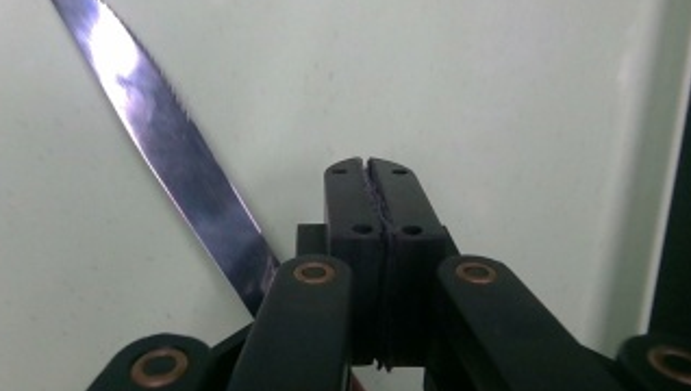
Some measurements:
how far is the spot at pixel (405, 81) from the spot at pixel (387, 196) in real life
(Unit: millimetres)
Looks like 60 millimetres.
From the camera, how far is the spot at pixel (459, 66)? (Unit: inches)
About 5.6 inches from the camera.
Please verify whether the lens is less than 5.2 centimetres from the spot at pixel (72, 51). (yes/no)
no
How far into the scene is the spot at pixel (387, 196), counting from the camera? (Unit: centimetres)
The spot at pixel (387, 196) sits about 8.8 centimetres away.
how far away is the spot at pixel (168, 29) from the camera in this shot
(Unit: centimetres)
12.4 centimetres from the camera.
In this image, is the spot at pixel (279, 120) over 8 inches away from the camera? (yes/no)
no
